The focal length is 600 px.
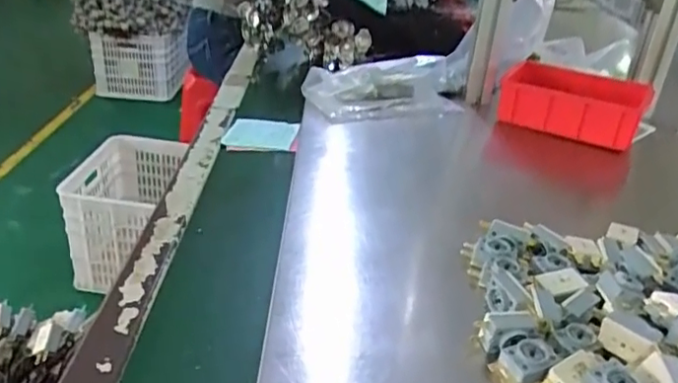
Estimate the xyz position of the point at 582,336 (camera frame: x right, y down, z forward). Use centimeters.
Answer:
(18.7, 11.0, 45.6)

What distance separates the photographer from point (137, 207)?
159.7cm

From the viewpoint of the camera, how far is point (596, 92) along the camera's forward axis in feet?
2.800

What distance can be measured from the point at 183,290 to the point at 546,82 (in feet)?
2.050

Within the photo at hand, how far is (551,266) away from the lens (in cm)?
53.7

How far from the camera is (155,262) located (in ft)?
1.802

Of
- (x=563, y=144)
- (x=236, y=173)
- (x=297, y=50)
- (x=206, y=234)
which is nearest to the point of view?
(x=206, y=234)

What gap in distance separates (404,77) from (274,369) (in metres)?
0.650

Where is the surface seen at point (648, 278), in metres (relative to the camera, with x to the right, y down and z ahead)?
(0.261, 0.073, 0.502)

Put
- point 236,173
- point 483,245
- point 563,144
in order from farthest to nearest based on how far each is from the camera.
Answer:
1. point 563,144
2. point 236,173
3. point 483,245

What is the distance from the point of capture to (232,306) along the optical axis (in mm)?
503

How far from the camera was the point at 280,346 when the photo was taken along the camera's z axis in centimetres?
44.2

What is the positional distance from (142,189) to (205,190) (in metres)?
1.411

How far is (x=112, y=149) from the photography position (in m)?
1.872

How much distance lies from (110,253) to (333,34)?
98.5 centimetres

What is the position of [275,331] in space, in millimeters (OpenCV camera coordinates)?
(-49, 107, 459)

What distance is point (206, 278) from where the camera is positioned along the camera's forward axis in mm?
541

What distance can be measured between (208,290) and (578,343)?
1.008 feet

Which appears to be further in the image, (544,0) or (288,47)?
(288,47)

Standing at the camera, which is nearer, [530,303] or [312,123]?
[530,303]

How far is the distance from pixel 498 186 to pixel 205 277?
0.640 metres

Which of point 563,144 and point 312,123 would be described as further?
point 563,144

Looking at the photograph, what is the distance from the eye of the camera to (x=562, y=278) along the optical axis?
0.517 meters
